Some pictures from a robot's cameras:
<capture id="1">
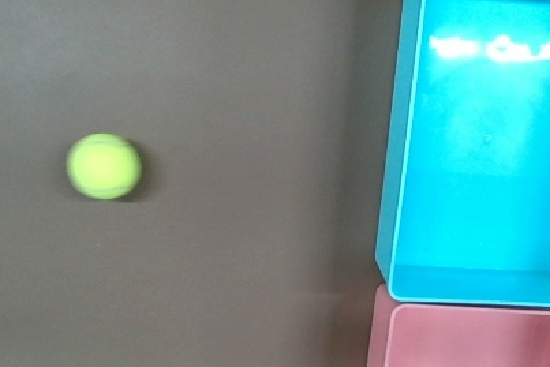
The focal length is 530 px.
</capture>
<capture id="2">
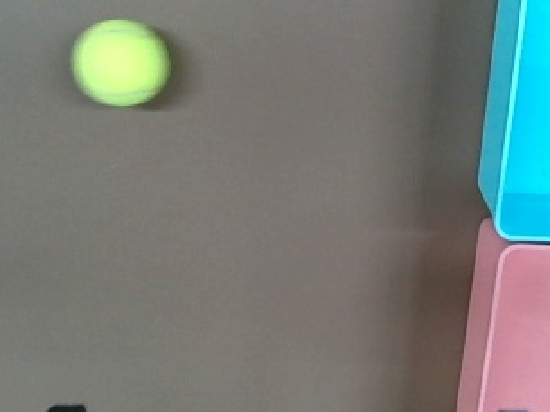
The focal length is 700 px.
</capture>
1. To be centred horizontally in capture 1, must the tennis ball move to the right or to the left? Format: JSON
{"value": "right"}
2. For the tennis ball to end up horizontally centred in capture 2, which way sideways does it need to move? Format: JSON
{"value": "right"}
